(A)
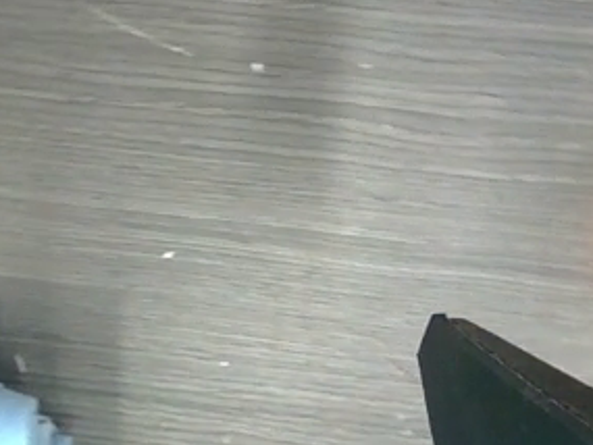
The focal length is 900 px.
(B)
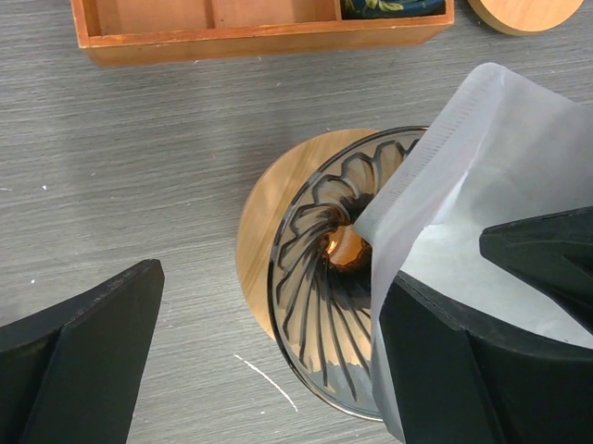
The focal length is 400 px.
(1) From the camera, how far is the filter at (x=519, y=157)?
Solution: 128 mm.
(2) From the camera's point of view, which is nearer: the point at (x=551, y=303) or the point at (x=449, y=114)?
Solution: The point at (x=449, y=114).
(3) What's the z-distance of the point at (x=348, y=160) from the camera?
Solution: 141 mm.
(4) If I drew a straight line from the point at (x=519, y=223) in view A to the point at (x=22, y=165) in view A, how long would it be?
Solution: 176 mm.
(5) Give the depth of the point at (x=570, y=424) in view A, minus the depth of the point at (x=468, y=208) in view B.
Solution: -46 mm.
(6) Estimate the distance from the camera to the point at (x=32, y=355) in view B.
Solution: 67 mm.
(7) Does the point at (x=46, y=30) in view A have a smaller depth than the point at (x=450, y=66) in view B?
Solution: Yep.
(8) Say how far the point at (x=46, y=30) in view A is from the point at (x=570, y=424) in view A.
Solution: 248 mm.
